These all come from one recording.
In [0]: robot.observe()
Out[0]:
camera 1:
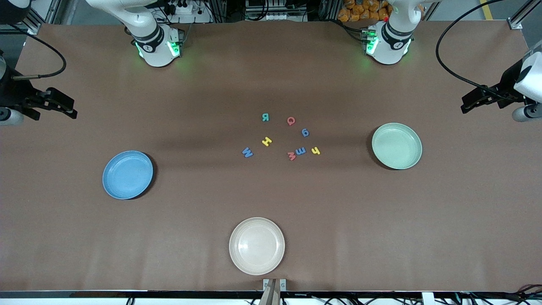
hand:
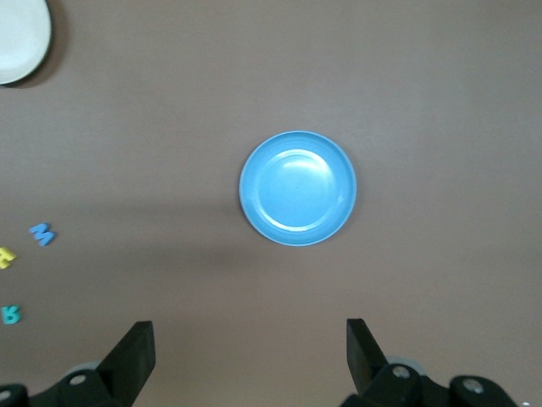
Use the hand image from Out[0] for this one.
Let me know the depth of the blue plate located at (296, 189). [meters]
0.575 m
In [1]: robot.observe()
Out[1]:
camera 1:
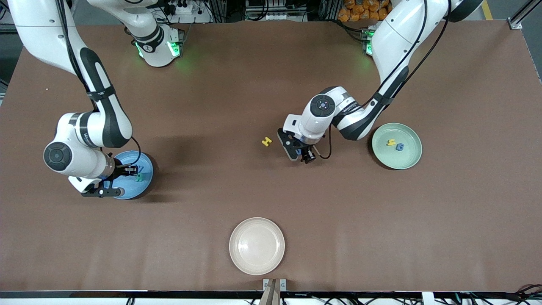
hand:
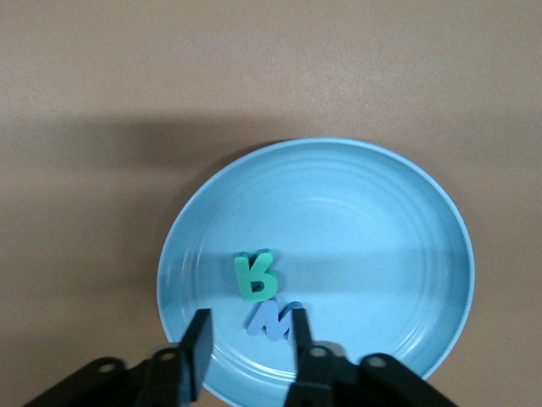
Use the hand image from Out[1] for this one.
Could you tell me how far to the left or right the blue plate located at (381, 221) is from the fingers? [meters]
right by 0.081 m
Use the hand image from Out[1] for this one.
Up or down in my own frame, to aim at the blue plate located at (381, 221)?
up
